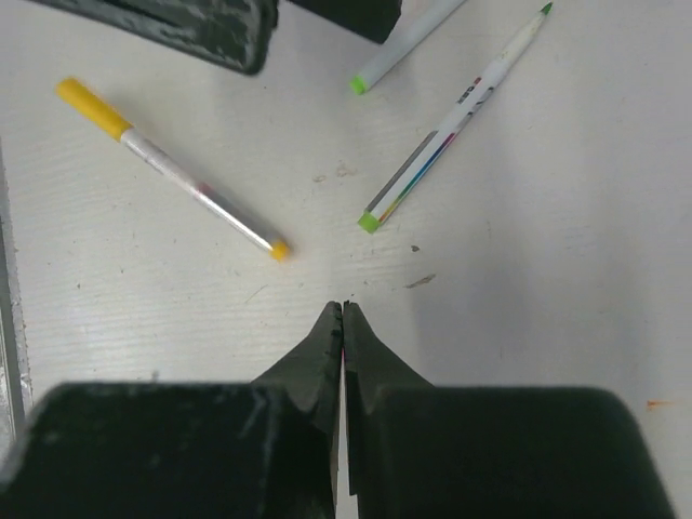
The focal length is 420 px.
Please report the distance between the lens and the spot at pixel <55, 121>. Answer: 0.242 meters.
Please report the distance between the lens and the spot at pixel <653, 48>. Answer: 0.190 meters.
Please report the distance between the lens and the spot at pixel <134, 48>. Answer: 0.234 meters.
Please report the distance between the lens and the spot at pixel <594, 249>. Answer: 0.194 meters.
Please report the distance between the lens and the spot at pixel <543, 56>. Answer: 0.198 meters.
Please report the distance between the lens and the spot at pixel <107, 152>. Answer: 0.236 meters.
